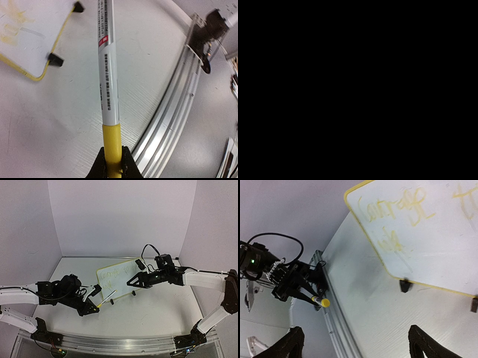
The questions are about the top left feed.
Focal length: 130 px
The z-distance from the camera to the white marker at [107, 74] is 76 mm.
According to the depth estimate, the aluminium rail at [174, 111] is 284 mm from the camera.
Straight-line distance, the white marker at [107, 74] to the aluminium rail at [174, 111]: 265 mm.
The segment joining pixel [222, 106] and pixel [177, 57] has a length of 301 mm.
